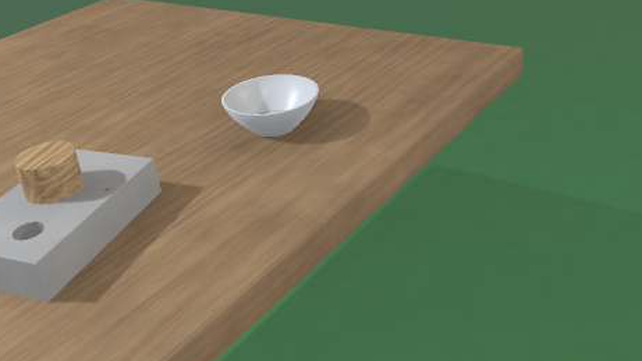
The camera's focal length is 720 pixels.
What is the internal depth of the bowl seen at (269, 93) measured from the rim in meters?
~0.025 m.
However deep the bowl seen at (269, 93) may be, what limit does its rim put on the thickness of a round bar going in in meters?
~0.077 m.
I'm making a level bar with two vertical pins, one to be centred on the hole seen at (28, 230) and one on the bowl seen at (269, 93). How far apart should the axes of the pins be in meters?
~0.226 m.
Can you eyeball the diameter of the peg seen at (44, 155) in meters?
~0.040 m.
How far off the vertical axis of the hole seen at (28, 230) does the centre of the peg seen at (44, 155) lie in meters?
~0.051 m.
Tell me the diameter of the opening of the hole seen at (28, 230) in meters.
~0.020 m.
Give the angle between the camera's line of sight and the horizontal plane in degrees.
~31°.
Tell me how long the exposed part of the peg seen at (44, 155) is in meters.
~0.027 m.
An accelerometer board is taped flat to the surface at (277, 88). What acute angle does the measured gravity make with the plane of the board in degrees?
~32°.
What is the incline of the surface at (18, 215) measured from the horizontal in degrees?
~0°.
